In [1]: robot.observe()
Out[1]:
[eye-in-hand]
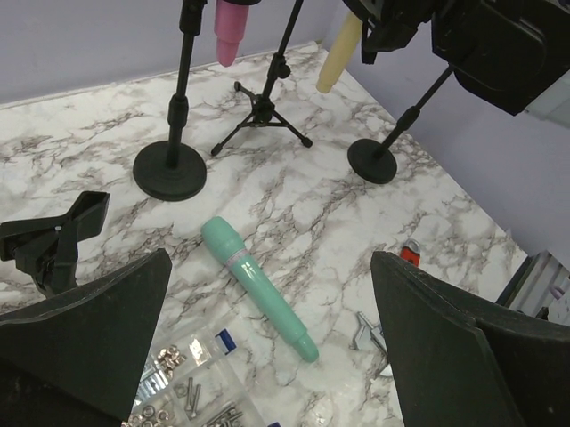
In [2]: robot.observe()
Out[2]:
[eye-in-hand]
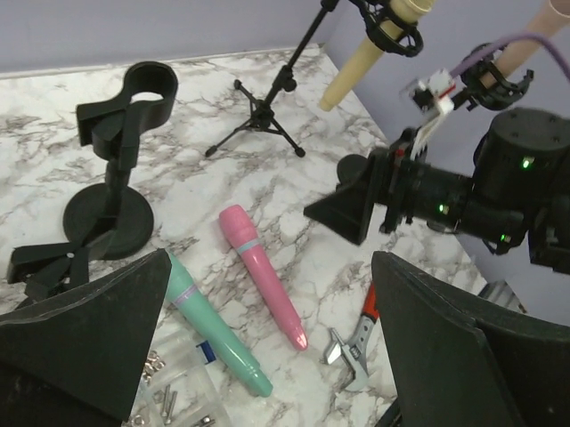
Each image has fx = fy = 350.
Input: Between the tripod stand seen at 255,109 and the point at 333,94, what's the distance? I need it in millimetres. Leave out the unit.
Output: 148
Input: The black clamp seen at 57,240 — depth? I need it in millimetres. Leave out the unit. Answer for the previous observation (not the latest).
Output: 232
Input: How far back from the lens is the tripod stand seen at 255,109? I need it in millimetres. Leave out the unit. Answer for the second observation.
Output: 618
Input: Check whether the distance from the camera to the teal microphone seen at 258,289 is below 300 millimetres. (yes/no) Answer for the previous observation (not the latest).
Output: No.
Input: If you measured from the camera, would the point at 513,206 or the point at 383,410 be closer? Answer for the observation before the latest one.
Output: point at 383,410
